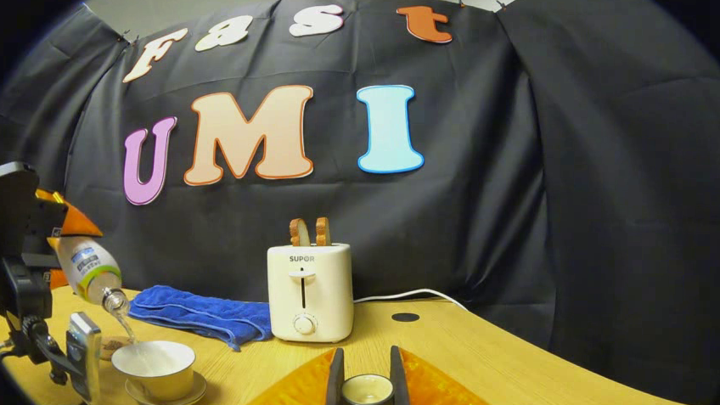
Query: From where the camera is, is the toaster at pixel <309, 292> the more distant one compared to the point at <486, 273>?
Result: no
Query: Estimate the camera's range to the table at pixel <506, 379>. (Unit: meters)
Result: Its depth is about 0.215 m.
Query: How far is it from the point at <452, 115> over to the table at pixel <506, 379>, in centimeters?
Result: Roughly 72.4 cm in a straight line.
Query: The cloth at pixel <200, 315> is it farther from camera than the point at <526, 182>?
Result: no
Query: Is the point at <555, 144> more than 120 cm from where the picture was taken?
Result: no
